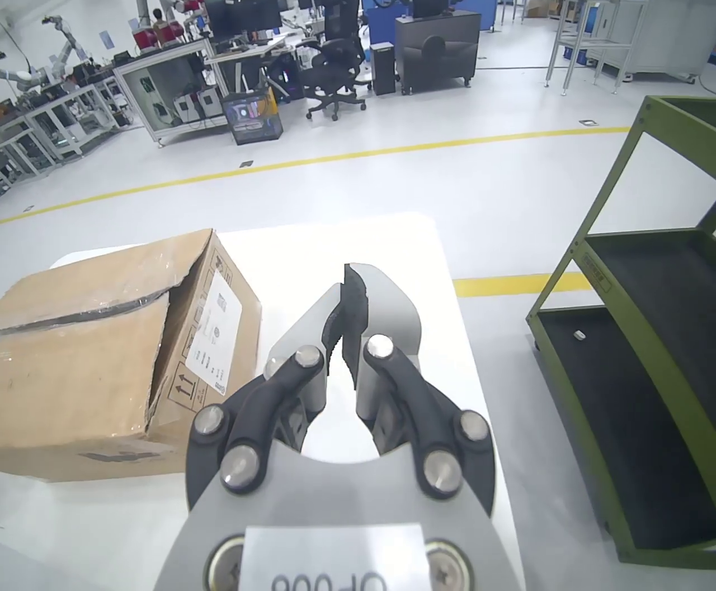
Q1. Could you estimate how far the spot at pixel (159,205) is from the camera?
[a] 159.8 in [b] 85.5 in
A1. [b]

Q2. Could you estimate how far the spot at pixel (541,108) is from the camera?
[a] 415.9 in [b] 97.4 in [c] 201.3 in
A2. [b]

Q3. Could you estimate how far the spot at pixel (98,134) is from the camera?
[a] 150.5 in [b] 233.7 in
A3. [a]

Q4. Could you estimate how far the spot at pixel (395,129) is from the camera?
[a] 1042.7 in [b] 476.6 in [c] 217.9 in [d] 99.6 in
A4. [d]

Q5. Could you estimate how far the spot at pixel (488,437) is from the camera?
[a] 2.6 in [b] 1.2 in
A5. [a]

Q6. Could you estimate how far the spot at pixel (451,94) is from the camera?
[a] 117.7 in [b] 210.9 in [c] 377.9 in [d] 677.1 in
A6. [a]

